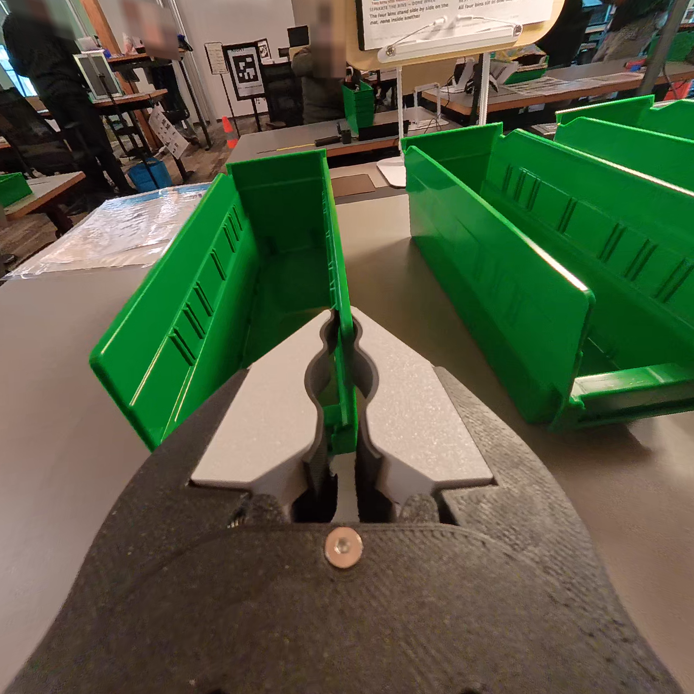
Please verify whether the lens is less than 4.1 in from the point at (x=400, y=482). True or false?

true

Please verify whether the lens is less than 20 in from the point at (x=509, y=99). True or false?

false

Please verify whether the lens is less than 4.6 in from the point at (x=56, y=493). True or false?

false

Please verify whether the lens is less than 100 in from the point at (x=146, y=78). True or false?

false

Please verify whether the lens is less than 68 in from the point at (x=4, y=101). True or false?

false

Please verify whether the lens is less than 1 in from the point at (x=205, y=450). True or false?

false

